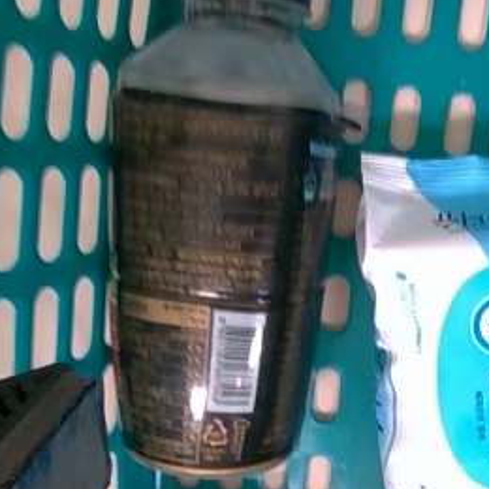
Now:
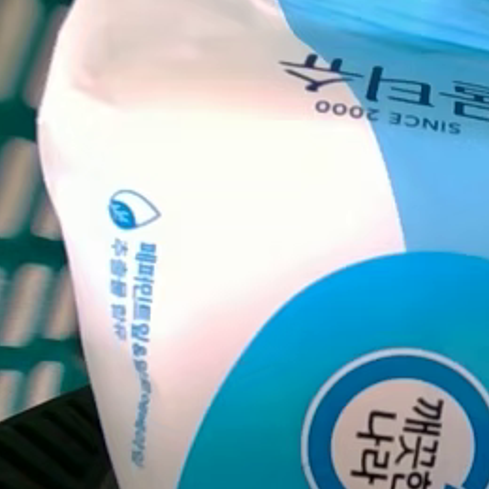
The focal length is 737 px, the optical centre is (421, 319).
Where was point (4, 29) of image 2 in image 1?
out of view
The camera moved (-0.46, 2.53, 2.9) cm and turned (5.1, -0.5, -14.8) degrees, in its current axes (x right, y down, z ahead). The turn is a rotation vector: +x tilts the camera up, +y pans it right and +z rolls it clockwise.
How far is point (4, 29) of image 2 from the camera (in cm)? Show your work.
Match in image 1: out of view, so can't triangulate
Estimated depth ~ 16.3 cm
